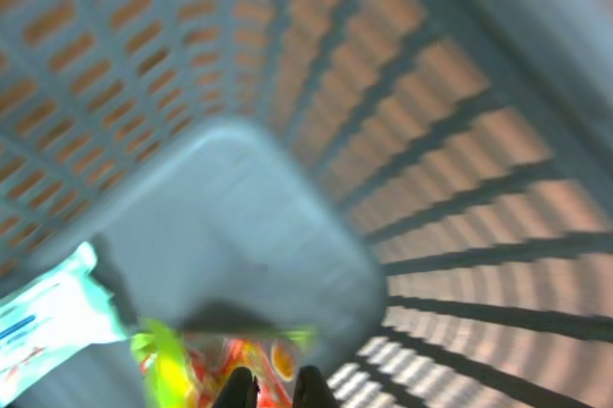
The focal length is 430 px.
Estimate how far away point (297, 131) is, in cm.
31.5
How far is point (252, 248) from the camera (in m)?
0.363
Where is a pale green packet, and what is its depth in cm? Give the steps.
Position in the image: (54, 317)
Opposite edges: (15, 291), (58, 364)
Span in pixels = √((58 − 15)² + (364 − 291)²) = 85 px
True span ≈ 6.4 cm
Depth = focal length × true span / span in pixels = 430 × 6.4 / 85 = 32.4 cm
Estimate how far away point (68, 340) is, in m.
0.317
